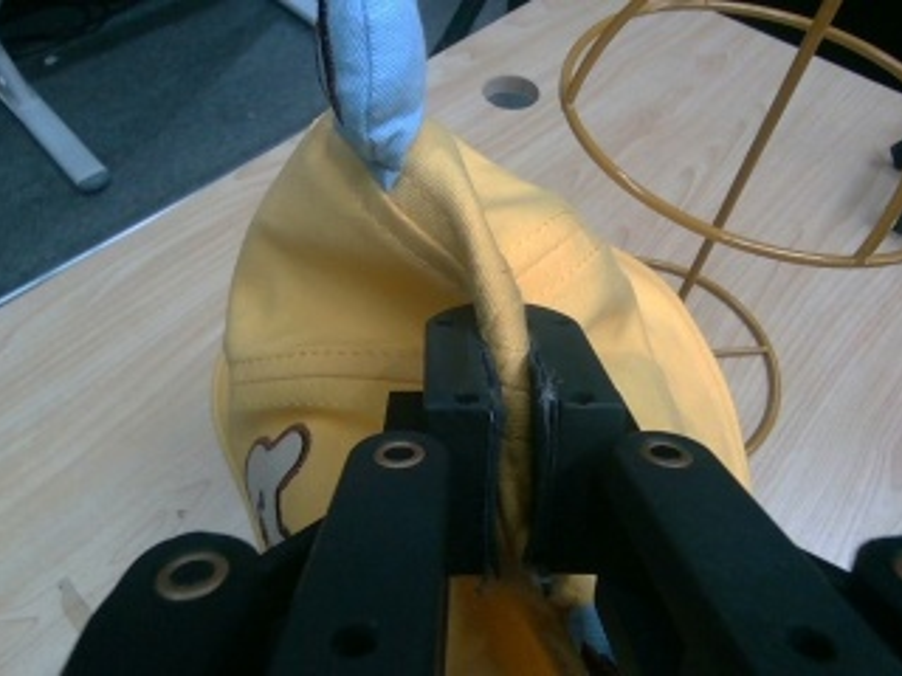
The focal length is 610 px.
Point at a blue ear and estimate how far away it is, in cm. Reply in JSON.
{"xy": [379, 91], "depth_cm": 9.7}
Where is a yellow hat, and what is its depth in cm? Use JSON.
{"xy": [367, 254], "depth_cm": 12.7}
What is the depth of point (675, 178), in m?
0.483
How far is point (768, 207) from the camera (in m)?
0.463
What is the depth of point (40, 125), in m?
1.381
